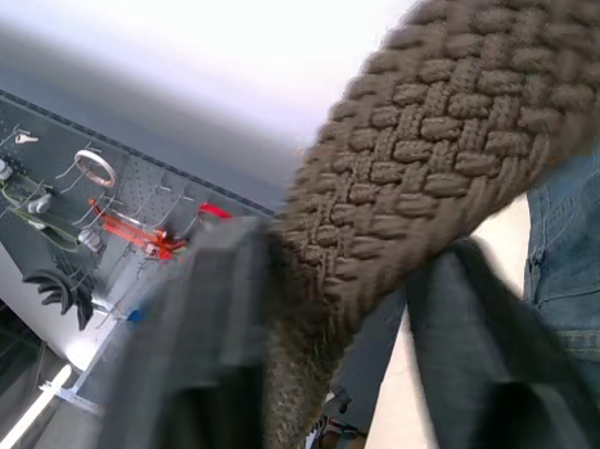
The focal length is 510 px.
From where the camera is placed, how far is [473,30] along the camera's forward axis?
0.071m

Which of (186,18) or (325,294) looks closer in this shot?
(325,294)

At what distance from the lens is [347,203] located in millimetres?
81

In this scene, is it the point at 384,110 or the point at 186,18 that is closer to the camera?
the point at 384,110

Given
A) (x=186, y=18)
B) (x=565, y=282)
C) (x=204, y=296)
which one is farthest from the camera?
(x=186, y=18)

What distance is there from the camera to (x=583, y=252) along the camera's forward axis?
0.331 meters

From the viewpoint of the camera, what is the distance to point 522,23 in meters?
0.068

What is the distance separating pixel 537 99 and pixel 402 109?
19 millimetres

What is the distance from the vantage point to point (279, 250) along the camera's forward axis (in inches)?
3.47

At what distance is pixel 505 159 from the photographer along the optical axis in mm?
72

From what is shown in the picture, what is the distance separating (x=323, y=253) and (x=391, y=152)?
20mm

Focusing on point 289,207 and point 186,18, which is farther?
point 186,18

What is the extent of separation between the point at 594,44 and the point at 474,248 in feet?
0.106

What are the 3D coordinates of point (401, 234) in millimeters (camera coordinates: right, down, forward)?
(15, 1, 76)

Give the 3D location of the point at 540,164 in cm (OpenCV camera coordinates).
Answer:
(3.5, -0.9, 7.2)

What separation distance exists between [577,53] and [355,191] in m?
0.037

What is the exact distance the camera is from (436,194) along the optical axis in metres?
0.075

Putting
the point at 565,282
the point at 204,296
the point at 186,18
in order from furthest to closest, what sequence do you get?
1. the point at 186,18
2. the point at 565,282
3. the point at 204,296

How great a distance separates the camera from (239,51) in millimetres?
890

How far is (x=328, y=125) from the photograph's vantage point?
0.083 metres

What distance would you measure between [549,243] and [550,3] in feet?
1.221

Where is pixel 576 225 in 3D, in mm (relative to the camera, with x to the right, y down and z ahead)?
(197, 0, 354)
